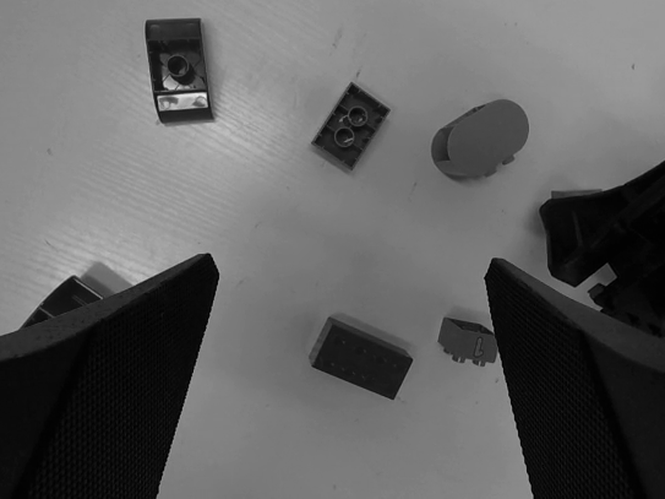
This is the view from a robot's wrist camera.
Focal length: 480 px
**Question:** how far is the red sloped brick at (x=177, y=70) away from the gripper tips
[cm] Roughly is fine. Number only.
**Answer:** 20

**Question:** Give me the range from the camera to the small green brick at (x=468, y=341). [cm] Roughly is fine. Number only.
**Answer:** 32

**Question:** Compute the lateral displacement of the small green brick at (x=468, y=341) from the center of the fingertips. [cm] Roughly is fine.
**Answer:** right 7

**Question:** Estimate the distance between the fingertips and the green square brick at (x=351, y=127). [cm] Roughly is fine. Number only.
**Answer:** 18

